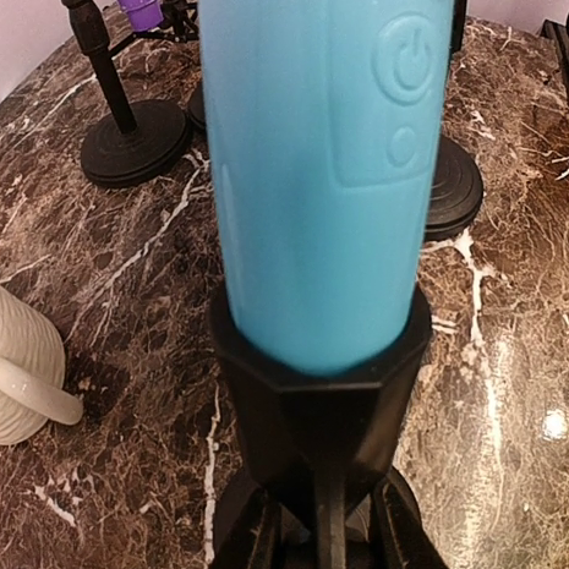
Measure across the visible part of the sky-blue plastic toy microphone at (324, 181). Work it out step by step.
Actual span ~ 3.0 cm
Edges: (213, 181), (431, 181)
Span in the image = 431 - 213 = 218 px
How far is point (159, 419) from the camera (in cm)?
23.4
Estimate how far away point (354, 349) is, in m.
0.063
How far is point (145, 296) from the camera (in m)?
0.276
